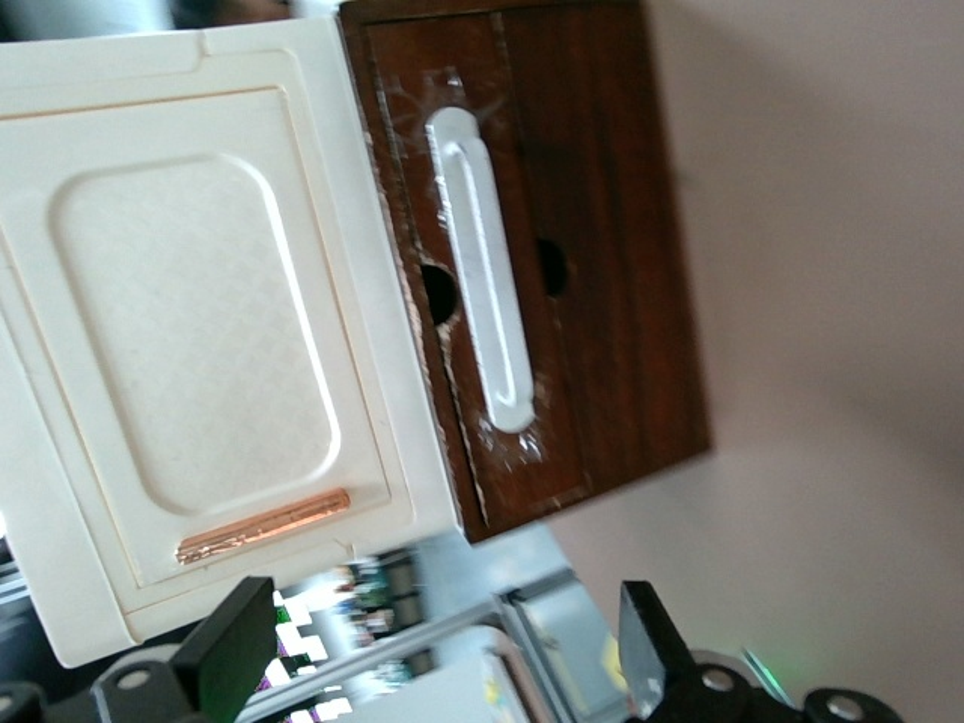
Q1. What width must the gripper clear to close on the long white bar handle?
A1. 3.4 cm, roughly.

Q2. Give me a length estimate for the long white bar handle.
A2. Looks like 21.5 cm.

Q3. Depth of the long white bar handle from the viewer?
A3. About 37.3 cm.

